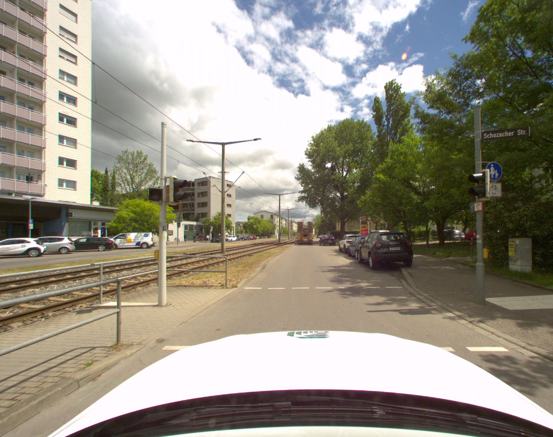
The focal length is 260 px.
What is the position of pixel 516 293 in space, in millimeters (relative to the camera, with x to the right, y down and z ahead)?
(5613, 1717, 5313)

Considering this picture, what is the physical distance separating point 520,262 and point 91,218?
42.4 metres

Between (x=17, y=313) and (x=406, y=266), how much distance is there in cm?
1242

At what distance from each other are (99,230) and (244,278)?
35797mm

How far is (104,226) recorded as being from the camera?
37.5 meters

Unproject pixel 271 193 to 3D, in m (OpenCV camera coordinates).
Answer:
(-0.62, -4.85, 52.89)

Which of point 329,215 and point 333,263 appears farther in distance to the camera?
point 329,215

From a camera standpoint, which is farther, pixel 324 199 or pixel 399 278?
pixel 324 199

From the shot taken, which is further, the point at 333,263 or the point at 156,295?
the point at 333,263

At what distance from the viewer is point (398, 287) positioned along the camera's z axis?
701 cm

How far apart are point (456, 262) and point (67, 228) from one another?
131 ft

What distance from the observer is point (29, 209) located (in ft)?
89.7

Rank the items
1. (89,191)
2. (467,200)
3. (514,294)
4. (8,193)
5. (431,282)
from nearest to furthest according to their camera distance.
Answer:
(514,294)
(431,282)
(467,200)
(8,193)
(89,191)

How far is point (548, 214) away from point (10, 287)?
18.2m

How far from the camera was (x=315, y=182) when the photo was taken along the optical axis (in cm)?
4152

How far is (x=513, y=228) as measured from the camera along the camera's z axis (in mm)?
7749

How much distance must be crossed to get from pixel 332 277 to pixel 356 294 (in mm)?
2806

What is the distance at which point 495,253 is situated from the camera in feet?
26.0

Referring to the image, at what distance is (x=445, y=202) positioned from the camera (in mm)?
9934

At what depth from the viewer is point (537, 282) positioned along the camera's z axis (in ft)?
19.2

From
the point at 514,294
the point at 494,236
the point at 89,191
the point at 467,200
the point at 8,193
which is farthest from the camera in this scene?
the point at 89,191

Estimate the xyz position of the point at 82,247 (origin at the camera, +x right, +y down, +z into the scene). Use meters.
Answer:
(-19.26, 2.99, 28.20)

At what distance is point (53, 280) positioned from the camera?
37.3ft
